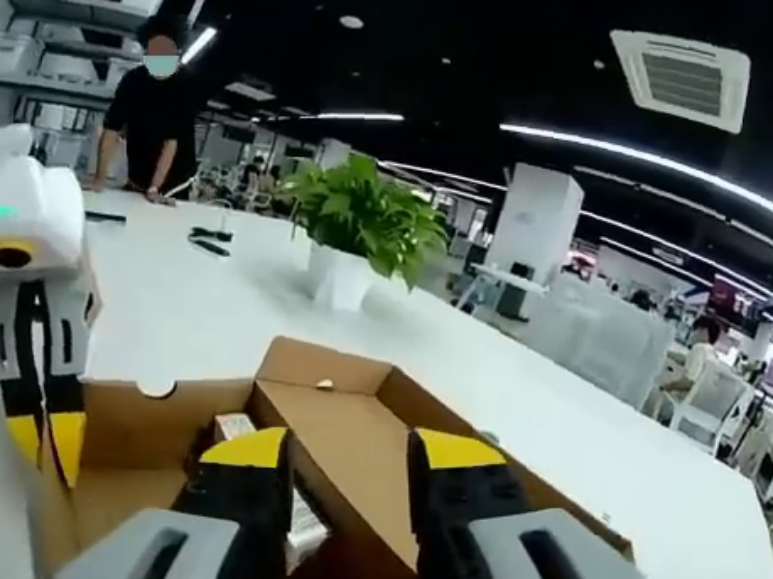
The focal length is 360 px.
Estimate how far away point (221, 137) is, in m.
4.88
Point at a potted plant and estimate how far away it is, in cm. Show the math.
Position in the image: (368, 227)
Edge pixels: (312, 242), (435, 210)
Size in the image = sqrt((435 - 312)^2 + (242 - 210)^2) = 127 px
True size ≈ 26.3 cm
Depth = focal length * true size / size in the image = 360 * 26.3 / 127 = 74.6 cm
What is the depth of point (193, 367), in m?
0.39
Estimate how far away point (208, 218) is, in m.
1.32
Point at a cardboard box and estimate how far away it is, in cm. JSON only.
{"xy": [350, 485], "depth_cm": 17.8}
